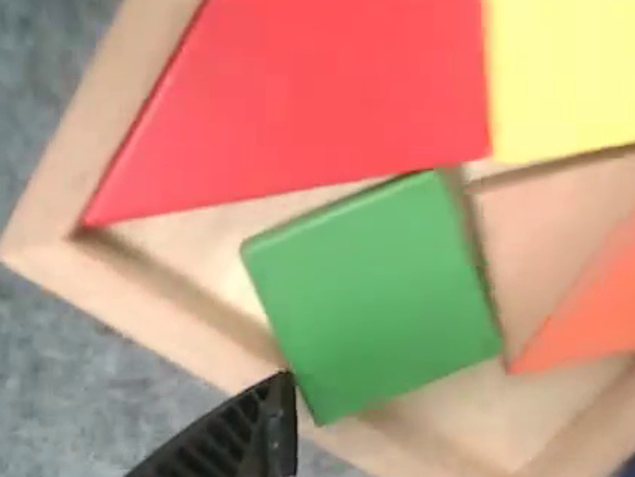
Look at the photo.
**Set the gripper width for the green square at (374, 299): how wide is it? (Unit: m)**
Just about 0.040 metres.

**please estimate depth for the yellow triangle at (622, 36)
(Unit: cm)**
Approximately 10.7 centimetres.

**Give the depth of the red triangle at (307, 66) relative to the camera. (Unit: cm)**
Around 10.6 centimetres.

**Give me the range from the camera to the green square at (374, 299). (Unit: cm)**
Roughly 12.3 centimetres.

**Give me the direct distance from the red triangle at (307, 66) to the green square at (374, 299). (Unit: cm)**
It's about 4.2 centimetres.

